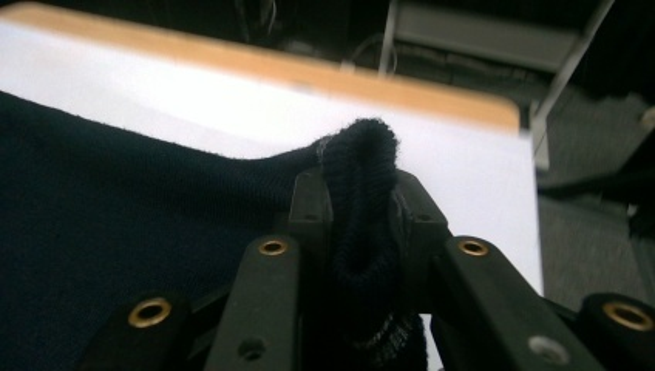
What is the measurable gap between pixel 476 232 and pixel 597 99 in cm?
194.4

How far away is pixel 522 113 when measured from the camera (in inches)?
59.96

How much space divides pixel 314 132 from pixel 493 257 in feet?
0.852

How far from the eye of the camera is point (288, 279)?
0.063 m

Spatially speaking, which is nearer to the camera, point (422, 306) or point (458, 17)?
point (422, 306)

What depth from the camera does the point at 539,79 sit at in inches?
59.48

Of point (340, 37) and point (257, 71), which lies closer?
point (257, 71)

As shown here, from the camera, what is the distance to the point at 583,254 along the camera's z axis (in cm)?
102.7

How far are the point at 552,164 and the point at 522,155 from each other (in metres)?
1.243

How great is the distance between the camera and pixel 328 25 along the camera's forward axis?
1660mm

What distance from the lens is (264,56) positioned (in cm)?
45.4

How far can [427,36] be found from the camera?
4.887ft

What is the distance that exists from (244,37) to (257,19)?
14.4 cm

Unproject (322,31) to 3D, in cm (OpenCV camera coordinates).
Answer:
(-2.5, -78.8, 171.9)

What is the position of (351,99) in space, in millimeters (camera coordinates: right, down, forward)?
(26, -90, 354)

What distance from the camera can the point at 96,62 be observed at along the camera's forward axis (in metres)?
0.397

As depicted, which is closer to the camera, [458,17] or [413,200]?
[413,200]

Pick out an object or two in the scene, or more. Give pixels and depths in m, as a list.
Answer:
- knit (363, 201): 0.095 m
